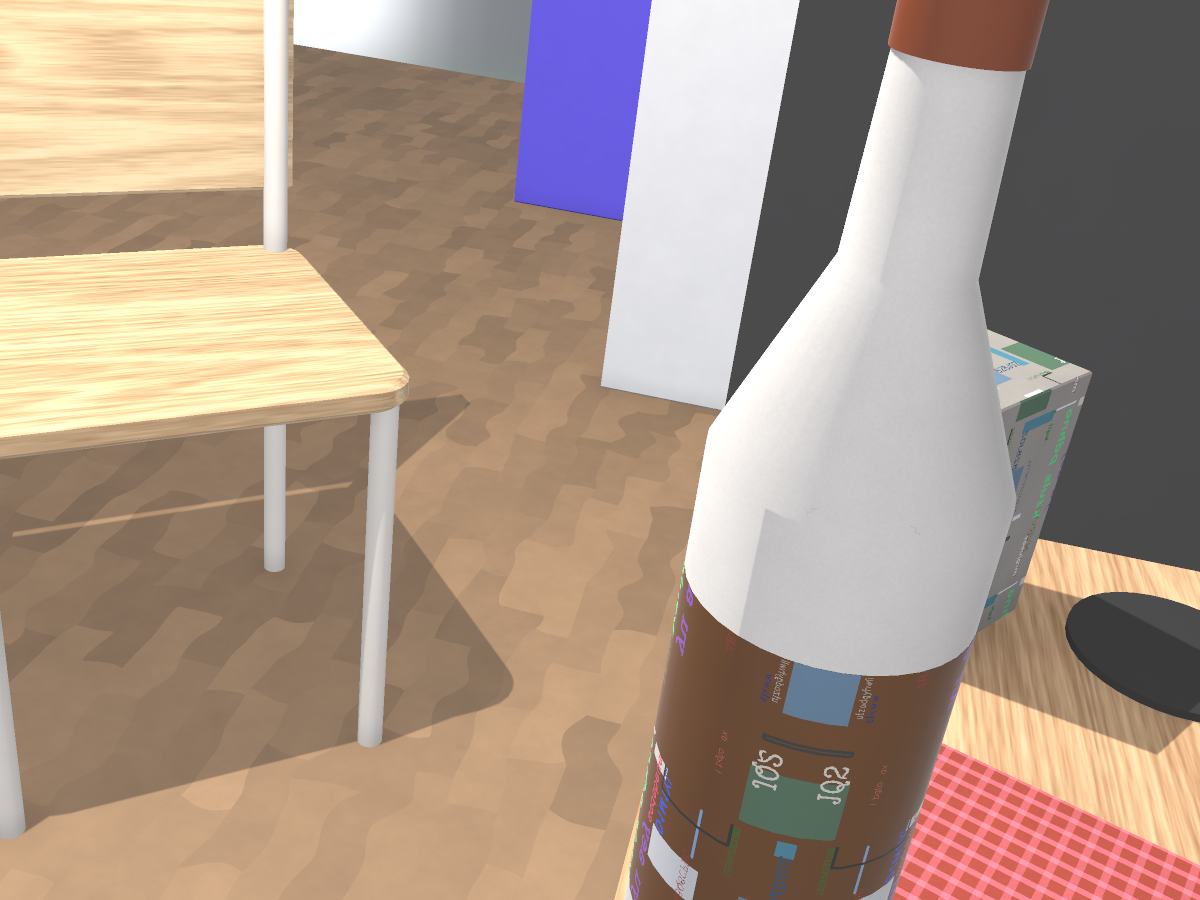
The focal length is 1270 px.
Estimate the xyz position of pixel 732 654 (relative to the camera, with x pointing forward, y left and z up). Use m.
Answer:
(0.306, -0.032, -0.049)

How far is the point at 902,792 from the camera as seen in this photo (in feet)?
1.052

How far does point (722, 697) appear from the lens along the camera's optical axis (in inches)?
12.30

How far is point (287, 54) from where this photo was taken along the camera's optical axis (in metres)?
1.429

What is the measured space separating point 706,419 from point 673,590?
0.584 m

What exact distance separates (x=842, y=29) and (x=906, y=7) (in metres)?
0.402

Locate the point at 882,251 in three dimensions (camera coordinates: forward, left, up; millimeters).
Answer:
(274, -61, 43)

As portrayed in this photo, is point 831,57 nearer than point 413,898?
Yes

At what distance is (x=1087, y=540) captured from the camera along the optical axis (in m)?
0.729

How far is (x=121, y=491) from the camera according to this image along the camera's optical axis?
1.872 metres

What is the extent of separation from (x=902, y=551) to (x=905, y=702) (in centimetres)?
4.5

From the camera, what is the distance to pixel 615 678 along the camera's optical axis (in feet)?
5.313

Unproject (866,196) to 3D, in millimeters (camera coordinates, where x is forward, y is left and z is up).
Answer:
(275, -58, 55)

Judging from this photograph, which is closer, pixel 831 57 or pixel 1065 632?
pixel 1065 632

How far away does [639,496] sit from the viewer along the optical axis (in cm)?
204.6

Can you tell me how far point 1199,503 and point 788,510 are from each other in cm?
51.4

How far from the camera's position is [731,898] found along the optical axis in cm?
33.3

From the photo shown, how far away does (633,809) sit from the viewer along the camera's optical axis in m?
1.415

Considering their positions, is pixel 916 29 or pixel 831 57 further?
pixel 831 57

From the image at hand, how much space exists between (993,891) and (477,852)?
96.2 cm

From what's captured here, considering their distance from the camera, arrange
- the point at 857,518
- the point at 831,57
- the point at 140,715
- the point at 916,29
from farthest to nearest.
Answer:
the point at 140,715 > the point at 831,57 > the point at 857,518 > the point at 916,29

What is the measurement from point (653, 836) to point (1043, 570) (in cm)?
36.7

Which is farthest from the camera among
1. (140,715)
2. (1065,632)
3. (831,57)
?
(140,715)
